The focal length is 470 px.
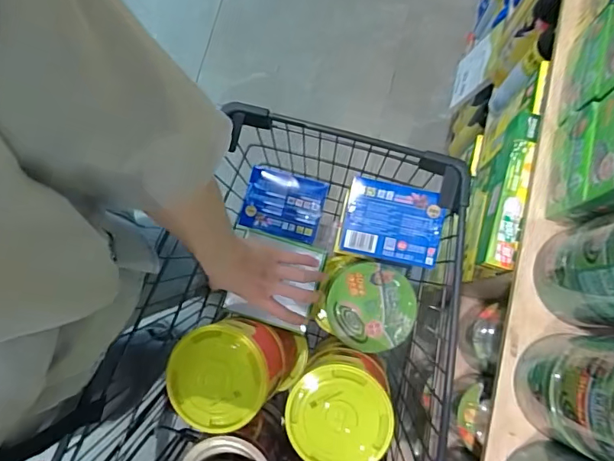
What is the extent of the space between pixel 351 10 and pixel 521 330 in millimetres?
1383

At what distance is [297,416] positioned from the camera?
62.8 centimetres

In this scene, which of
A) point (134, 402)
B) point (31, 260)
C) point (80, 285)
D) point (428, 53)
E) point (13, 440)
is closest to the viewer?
point (31, 260)

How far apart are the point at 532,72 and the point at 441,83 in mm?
737

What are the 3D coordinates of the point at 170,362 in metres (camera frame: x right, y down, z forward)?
(-0.190, 0.185, 0.654)

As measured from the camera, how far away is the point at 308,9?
1.68 meters

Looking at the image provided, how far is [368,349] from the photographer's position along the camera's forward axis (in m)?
0.71

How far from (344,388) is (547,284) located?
0.30 m

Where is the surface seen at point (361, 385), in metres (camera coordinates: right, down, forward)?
(0.071, 0.202, 0.614)

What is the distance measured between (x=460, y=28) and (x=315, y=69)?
50.2 centimetres

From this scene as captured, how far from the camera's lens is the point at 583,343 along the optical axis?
55.0 cm

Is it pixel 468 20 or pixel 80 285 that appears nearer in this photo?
pixel 80 285

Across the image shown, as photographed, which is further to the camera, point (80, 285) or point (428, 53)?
point (428, 53)

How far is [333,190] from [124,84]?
26.79 inches

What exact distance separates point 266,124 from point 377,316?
332 millimetres

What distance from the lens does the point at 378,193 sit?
0.65 meters

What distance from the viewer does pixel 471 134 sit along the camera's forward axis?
1.15 m

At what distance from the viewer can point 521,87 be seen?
2.774ft

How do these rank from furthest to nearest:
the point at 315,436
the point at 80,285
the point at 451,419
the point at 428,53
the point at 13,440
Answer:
the point at 428,53, the point at 451,419, the point at 315,436, the point at 13,440, the point at 80,285

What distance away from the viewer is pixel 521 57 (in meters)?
0.87

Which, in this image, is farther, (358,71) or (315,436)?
(358,71)

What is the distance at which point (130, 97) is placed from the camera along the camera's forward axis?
0.943 ft

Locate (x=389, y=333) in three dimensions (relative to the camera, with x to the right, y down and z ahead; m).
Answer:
(0.125, 0.157, 0.715)
